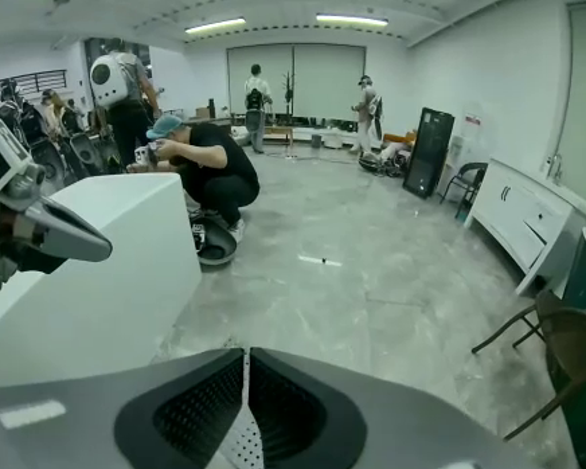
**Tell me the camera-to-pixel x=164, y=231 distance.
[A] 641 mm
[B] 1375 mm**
A

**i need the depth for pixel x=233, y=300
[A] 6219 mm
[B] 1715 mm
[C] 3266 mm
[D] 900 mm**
D

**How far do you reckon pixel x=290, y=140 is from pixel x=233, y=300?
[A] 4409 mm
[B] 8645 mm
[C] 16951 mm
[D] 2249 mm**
A

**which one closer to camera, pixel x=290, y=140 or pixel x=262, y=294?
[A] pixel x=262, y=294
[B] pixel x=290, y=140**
A

